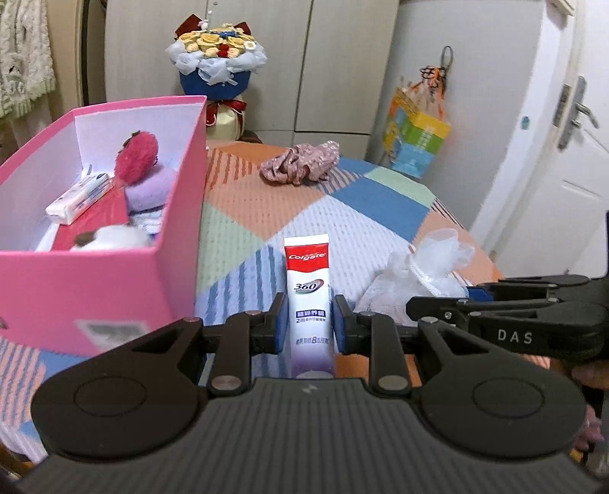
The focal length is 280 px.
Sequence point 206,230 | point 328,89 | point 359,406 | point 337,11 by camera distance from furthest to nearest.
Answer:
point 328,89 → point 337,11 → point 206,230 → point 359,406

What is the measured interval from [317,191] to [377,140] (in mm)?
892

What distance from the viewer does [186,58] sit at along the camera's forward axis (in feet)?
1.748

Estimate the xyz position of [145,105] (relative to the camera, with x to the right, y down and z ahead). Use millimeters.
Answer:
(-205, -165, 292)

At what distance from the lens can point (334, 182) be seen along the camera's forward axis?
1.345 feet

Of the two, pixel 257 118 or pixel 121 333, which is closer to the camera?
pixel 121 333

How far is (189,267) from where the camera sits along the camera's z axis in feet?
0.629

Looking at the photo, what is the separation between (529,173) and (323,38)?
0.789m

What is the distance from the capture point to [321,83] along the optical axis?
3.066 ft

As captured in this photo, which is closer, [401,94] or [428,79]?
[428,79]

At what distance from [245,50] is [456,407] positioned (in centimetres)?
76.8

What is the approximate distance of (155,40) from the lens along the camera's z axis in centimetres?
64.8

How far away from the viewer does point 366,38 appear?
85.5 centimetres

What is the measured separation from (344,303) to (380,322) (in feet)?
0.114

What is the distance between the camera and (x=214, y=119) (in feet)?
2.324

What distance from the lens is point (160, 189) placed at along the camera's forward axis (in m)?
0.280

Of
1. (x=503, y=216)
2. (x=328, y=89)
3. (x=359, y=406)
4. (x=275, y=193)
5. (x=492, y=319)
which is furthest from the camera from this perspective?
(x=328, y=89)

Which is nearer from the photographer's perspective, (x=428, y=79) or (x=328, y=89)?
(x=428, y=79)

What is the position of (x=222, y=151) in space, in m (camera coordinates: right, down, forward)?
(-0.145, -0.143, 0.456)

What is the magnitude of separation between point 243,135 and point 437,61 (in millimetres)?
680

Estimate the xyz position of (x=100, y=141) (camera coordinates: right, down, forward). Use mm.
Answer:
(-285, -128, 300)

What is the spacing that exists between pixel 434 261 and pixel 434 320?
11.5 centimetres

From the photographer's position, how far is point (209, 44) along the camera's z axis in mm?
544
